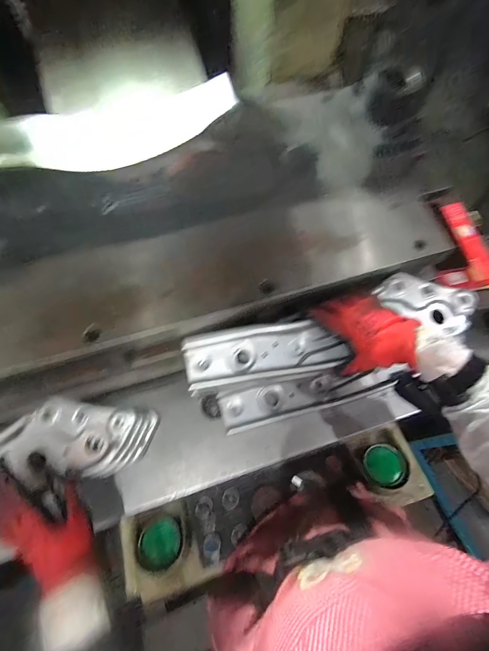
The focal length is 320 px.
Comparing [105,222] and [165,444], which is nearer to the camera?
[105,222]

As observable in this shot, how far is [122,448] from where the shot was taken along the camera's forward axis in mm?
432

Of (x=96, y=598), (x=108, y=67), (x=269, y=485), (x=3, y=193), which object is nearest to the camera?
(x=96, y=598)

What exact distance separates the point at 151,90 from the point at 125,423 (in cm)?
99.0

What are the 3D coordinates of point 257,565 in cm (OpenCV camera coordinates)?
(1.7, 30.8, 39.0)

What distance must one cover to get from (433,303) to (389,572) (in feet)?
1.235

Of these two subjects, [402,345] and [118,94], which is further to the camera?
[118,94]

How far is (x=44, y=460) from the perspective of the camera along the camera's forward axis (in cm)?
42.6

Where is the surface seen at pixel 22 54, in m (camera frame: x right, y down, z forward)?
(-0.586, -0.709, 0.880)

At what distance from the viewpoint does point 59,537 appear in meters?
0.347

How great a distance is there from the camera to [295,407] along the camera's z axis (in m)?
0.510

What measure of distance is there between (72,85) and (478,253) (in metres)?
1.121

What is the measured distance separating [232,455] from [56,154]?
49.6 centimetres

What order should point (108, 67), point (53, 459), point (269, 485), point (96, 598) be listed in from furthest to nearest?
point (108, 67) → point (269, 485) → point (53, 459) → point (96, 598)

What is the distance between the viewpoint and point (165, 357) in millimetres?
509

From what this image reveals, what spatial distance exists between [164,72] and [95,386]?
37.58 inches

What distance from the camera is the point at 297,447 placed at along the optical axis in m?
0.497

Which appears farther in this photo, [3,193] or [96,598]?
[3,193]

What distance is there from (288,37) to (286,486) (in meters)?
1.078

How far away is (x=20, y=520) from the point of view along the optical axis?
0.346m

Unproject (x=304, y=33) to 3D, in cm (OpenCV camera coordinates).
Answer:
(15.2, -73.4, 84.8)

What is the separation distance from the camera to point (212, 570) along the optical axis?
510 millimetres

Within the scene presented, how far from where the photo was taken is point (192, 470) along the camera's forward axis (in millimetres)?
482
